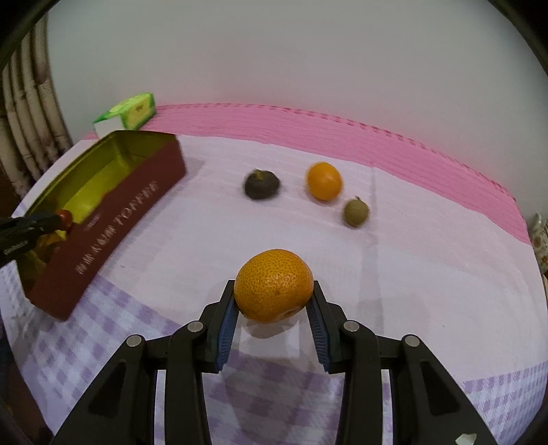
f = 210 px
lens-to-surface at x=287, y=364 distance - 11.7 centimetres
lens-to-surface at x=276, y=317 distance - 9.5 centimetres
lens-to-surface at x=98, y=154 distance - 23.2 centimetres
